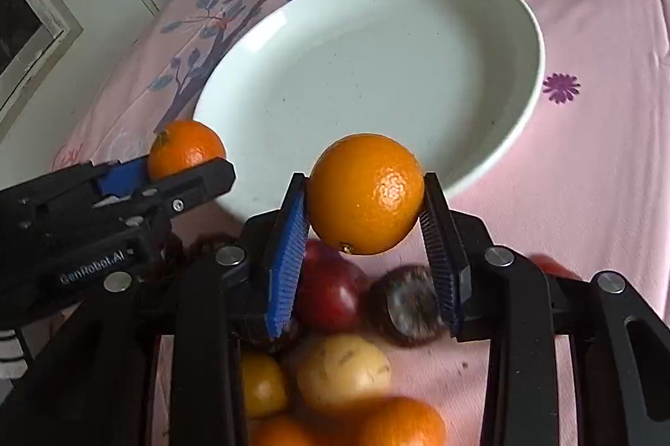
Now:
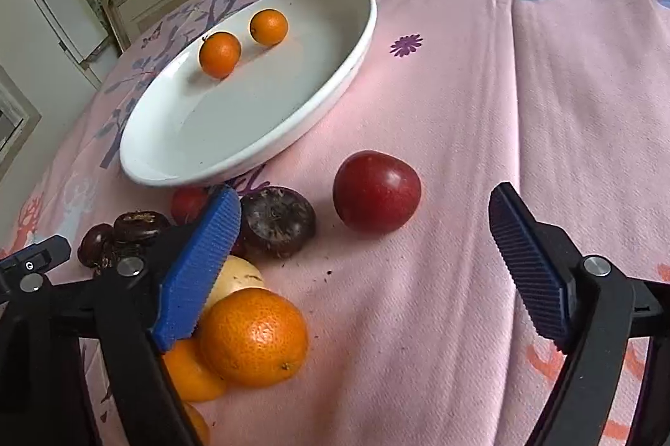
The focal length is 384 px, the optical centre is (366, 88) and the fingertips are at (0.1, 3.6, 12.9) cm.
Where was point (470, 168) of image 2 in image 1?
[628, 274]
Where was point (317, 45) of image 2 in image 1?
[452, 56]
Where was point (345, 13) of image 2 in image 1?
[489, 24]
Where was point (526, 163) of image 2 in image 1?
out of view
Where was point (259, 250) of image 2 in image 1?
[395, 340]
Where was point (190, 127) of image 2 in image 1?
[281, 121]
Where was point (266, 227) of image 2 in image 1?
[408, 319]
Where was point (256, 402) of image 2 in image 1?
out of view
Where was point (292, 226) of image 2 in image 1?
[437, 321]
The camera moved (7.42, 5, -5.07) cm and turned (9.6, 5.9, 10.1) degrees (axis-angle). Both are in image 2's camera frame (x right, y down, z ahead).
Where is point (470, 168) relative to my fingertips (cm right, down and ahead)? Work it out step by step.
In image 1: (628, 274)
Lens distortion: too large to triangulate
Depth ≈ 18.3 cm
Right of the camera ≈ 5.2 cm
Down from the camera ≈ 4.0 cm
Offset = (right, down, depth) − fingertips = (5.2, 4.0, 18.3) − (0.1, 3.6, 12.9) = (5.1, 0.4, 5.4) cm
Would closing now pinch that exact spot? no
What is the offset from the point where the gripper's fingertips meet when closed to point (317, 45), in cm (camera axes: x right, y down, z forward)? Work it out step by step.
In image 1: (452, 56)
Lens distortion: small
With the camera's turn undone = (452, 56) rotated by (-9.6, -5.9, -10.1) degrees = (410, 109)
Disparity in x = 410 − 317 = 93 px
Pixels from centre = 410 − 366 = 44 px
Depth = (focal length × move right − pixels from centre × move ahead) ÷ disparity = (384 × 7.42 − 44 × (-5.07)) ÷ 93 = (2849.28 − (-223.08)) ÷ 93 = 3072.36 ÷ 93 = 33.0 cm
Right of the camera = (x − centre x) × depth ÷ focal length = (317 − 366) × 33.0 ÷ 384 = -4.2 cm
Down from the camera = (y − centre y) × depth ÷ focal length = (45 − 88) × 33.0 ÷ 384 = -3.7 cm
Offset = (right, down, depth) − fingertips = (-4.2, -3.7, 33.0) − (0.1, 3.6, 12.9) = (-4.3, -7.3, 20.1) cm
Would closing now pinch that exact spot? no
